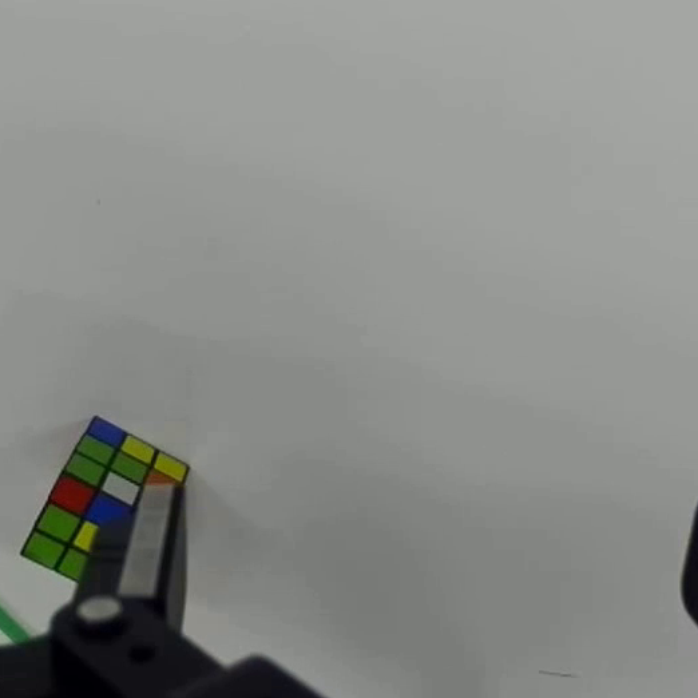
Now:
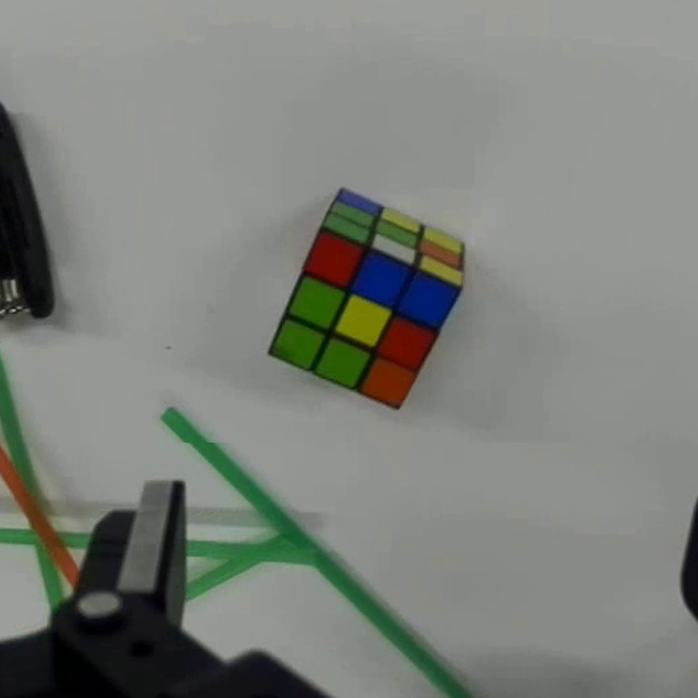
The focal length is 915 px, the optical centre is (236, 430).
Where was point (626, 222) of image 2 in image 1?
[309, 465]
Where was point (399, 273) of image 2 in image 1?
[121, 507]
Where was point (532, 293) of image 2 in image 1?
[242, 506]
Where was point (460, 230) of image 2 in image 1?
[186, 455]
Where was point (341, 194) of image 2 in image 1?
[95, 420]
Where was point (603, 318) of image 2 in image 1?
[294, 530]
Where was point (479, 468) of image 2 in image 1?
[203, 629]
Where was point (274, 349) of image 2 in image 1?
[25, 550]
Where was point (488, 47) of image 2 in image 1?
[206, 333]
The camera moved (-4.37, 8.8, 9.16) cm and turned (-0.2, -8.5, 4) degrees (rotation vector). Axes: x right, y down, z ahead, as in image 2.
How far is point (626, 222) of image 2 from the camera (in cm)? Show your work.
In image 1: (309, 465)
Lens distortion: small
With the camera's turn undone = (309, 465) rotated by (0.2, 8.5, -4) degrees = (450, 452)
Disparity in y = 452 − 222 = 230 px
Pixels from centre = 452 − 430 = 22 px
Depth = (focal length × move down − pixels from centre × move ahead) ÷ disparity = (915 × 8.8 − 22 × 9.16) ÷ 230 = (8052 − 201.52) ÷ 230 = 7850.48 ÷ 230 = 34.1 cm
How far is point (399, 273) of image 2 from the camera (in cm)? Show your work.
In image 1: (121, 507)
Lens distortion: small
With the camera's turn undone = (121, 507) rotated by (0.2, 8.5, -4) degrees = (263, 506)
Disparity in y = 506 − 273 = 233 px
Pixels from centre = 506 − 430 = 76 px
Depth = (focal length × move down − pixels from centre × move ahead) ÷ disparity = (915 × 8.8 − 76 × 9.16) ÷ 233 = (8052 − 696.16) ÷ 233 = 7355.84 ÷ 233 = 31.6 cm
